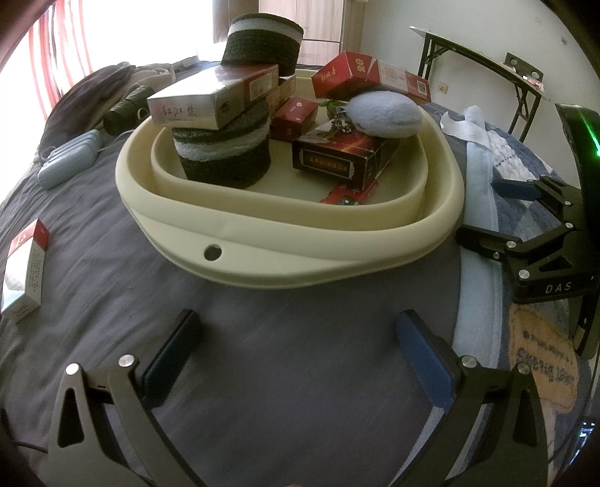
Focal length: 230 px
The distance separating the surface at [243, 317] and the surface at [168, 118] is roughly 4.5 in.
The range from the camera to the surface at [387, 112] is 4.4 in.
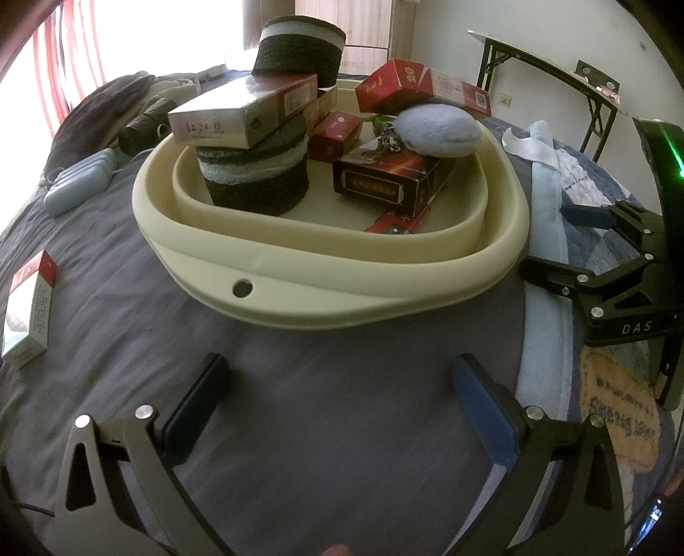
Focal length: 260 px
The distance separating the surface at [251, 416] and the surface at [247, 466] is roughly 0.8 in.
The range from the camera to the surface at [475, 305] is 4.5 in.
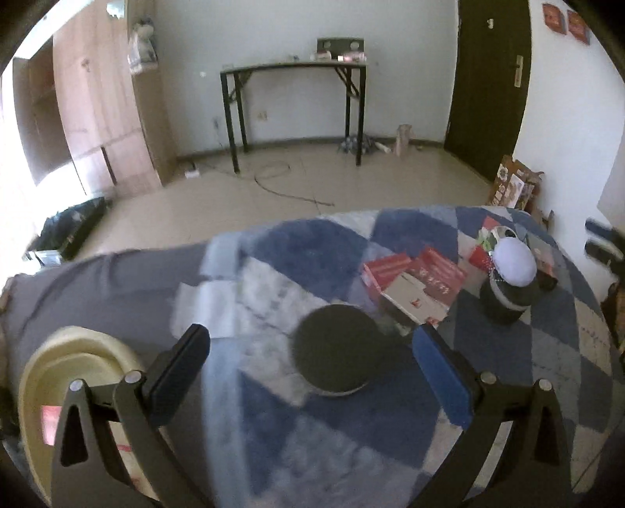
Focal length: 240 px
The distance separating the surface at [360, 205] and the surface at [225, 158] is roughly 47.4 in.
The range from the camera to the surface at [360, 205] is 50.8 in.
